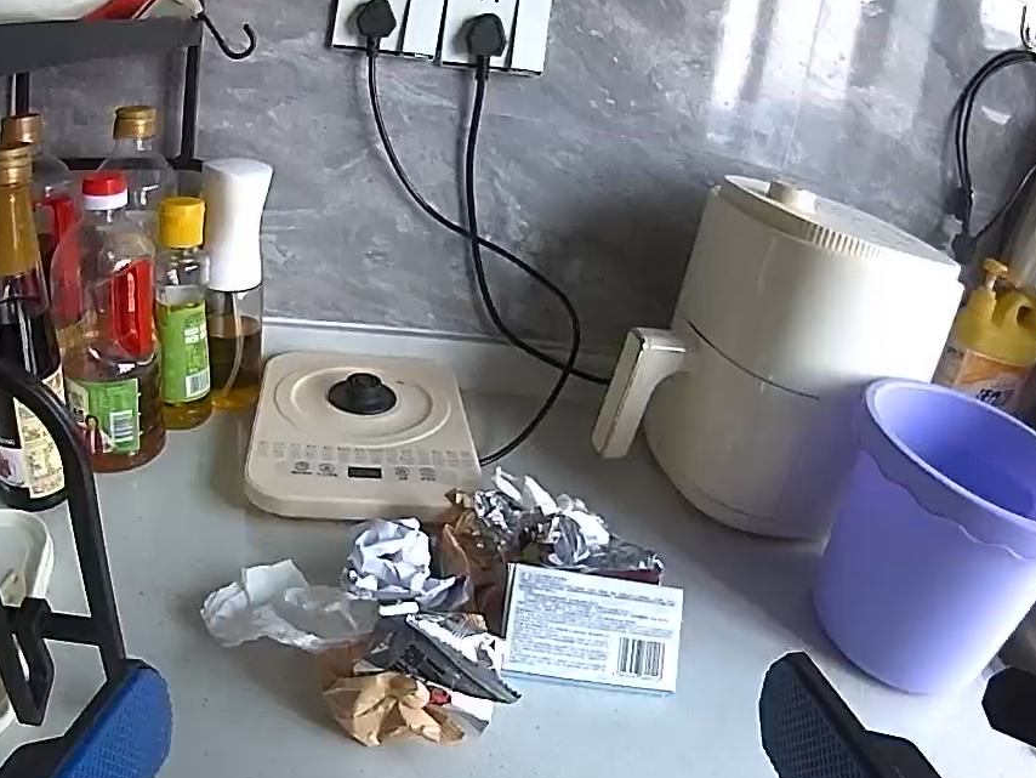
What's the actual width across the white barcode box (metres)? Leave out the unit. 0.063
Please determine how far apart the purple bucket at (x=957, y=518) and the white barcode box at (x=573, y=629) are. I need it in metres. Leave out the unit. 0.235
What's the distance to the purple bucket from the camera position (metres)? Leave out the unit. 0.356
